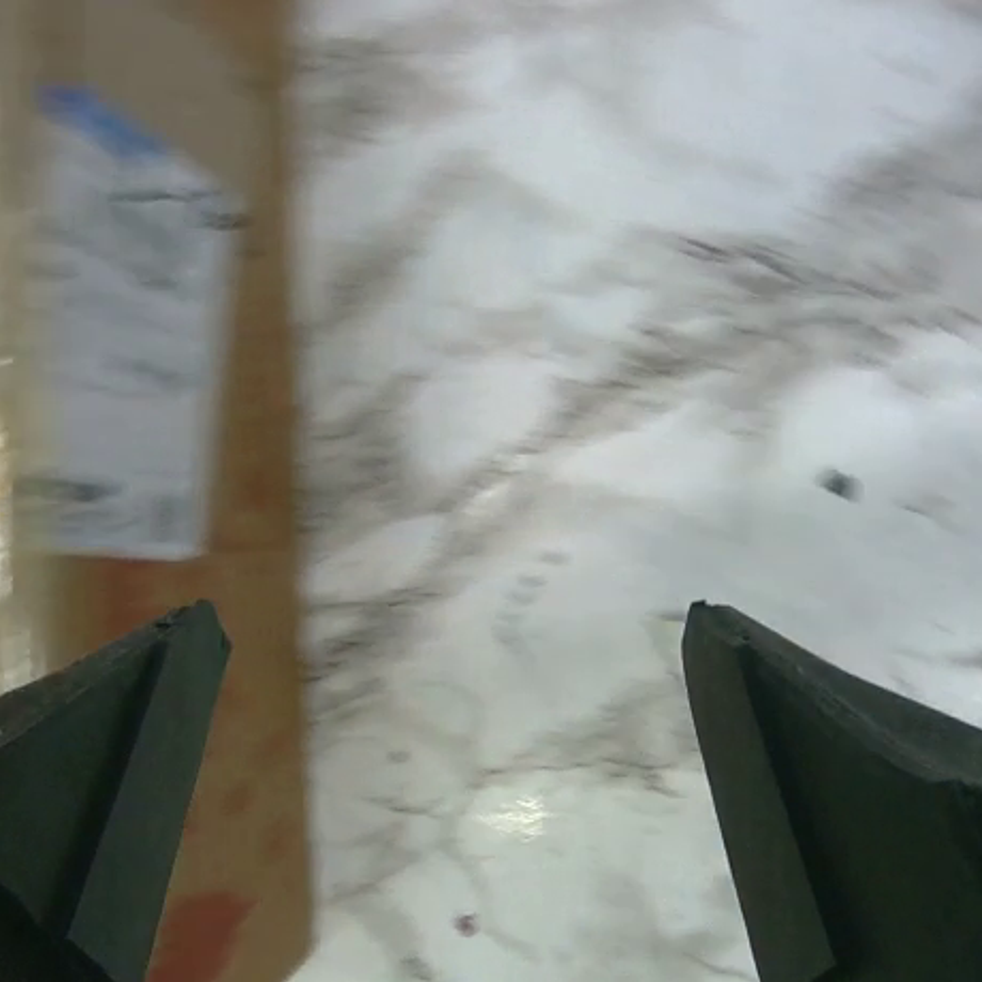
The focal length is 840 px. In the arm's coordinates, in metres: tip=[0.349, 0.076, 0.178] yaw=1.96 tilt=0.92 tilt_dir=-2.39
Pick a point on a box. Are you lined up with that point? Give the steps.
Box: pixel (191, 73)
Where the gripper would land, going straight down: (662, 559)
Gap right in the image ≈ -0.134 m
Gap up in the image ≈ 0.165 m
Image right, in the arm's axes = (cos(yaw), sin(yaw)) = (cos(1.96), sin(1.96)) = (-0.379, 0.925)
Image up, in the arm's axes = (-sin(yaw), cos(yaw)) = (-0.925, -0.379)
Move = gap right × image right + gap up × image up = -0.134 × (-0.379, 0.925) + 0.165 × (-0.925, -0.379) = (-0.102, -0.186) m
Goal = tip + move = (0.349, 0.076) + (-0.102, -0.186) = (0.247, -0.110) m
Length of the move = √((-0.102)² + (-0.186)²) = 0.212 m
Lined up (within 0.02 m)? 0.212 ≥ 0.02, so no
